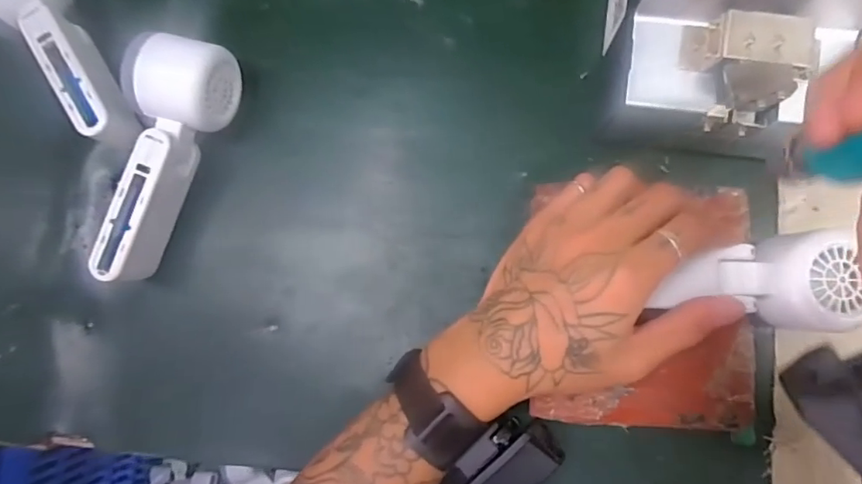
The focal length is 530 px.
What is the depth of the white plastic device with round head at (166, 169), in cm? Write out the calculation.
Edges: (177, 35), (133, 282)
Real span ≈ 16.8 cm
Span in the image = √((177 − 133)² + (282 − 35)²) = 251 px
Distance = focal length × real span ÷ span in the image = 530 × 16.8 ÷ 251 = 35.5 cm
